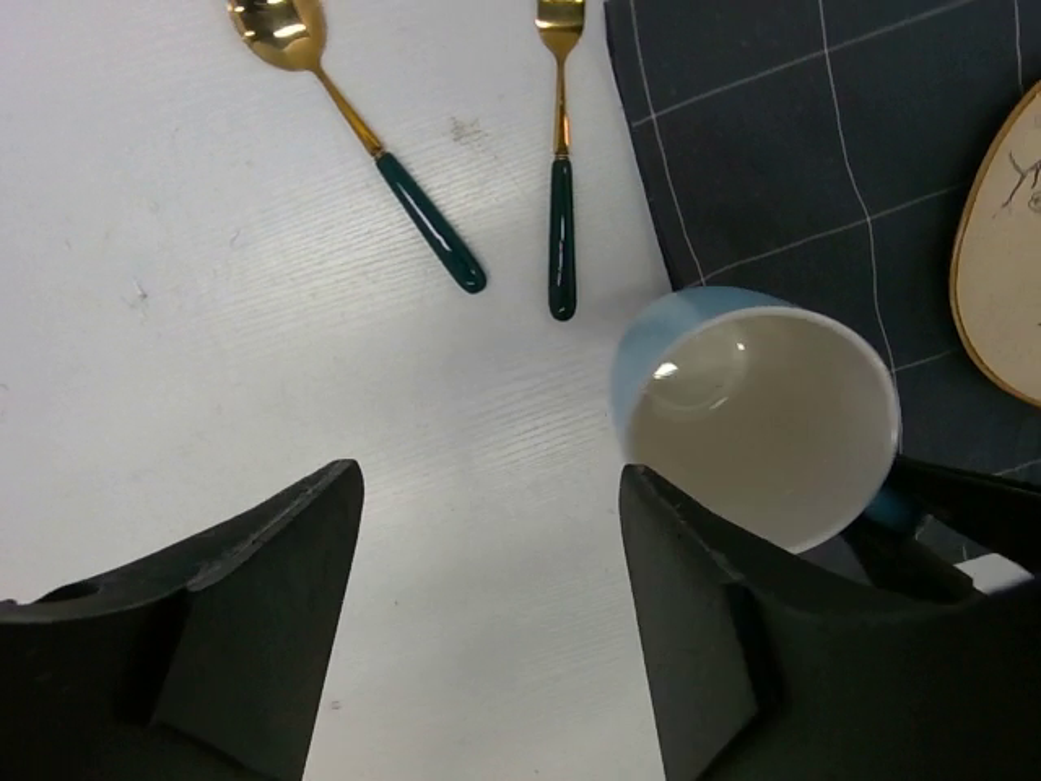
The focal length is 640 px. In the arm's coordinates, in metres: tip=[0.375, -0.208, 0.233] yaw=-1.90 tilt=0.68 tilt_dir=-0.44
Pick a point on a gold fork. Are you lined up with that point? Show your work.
Gold fork: pixel (561, 31)
Going straight down, the gripper lands at: (471, 353)
Error right in the picture ≈ 0.046 m
Error up in the picture ≈ 0.162 m
Picture right, in the arm's axes = (cos(yaw), sin(yaw)) = (cos(-1.90), sin(-1.90)) = (-0.323, -0.946)
Picture up, in the arm's axes = (-sin(yaw), cos(yaw)) = (0.946, -0.323)
Move = error right × picture right + error up × picture up = 0.046 × (-0.323, -0.946) + 0.162 × (0.946, -0.323) = (0.138, -0.096) m
Goal = tip + move = (0.375, -0.208) + (0.138, -0.096) = (0.513, -0.304) m
Length of the move = √(0.138² + (-0.096)²) = 0.168 m
Lined up (within 0.02 m)? 0.168 ≥ 0.02, so no
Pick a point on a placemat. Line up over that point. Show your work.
Placemat: pixel (815, 134)
Going straight down, the gripper lands at: (471, 353)
Error right in the picture ≈ 0.179 m
Error up in the picture ≈ 0.116 m
Picture right, in the arm's axes = (cos(yaw), sin(yaw)) = (cos(-1.90), sin(-1.90)) = (-0.323, -0.946)
Picture up, in the arm's axes = (-sin(yaw), cos(yaw)) = (0.946, -0.323)
Move = error right × picture right + error up × picture up = 0.179 × (-0.323, -0.946) + 0.116 × (0.946, -0.323) = (0.052, -0.207) m
Goal = tip + move = (0.375, -0.208) + (0.052, -0.207) = (0.427, -0.415) m
Length of the move = √(0.052² + (-0.207)²) = 0.213 m
Lined up before the move (within 0.02 m)? 0.213 ≥ 0.02, so no
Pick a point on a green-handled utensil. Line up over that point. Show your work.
Green-handled utensil: pixel (283, 31)
Going straight down, the gripper lands at: (471, 353)
Error right in the picture ≈ -0.087 m
Error up in the picture ≈ 0.156 m
Picture right, in the arm's axes = (cos(yaw), sin(yaw)) = (cos(-1.90), sin(-1.90)) = (-0.323, -0.946)
Picture up, in the arm's axes = (-sin(yaw), cos(yaw)) = (0.946, -0.323)
Move = error right × picture right + error up × picture up = -0.087 × (-0.323, -0.946) + 0.156 × (0.946, -0.323) = (0.176, 0.032) m
Goal = tip + move = (0.375, -0.208) + (0.176, 0.032) = (0.551, -0.176) m
Length of the move = √(0.176² + 0.032²) = 0.179 m
Lined up before the move (within 0.02 m)? 0.179 ≥ 0.02, so no
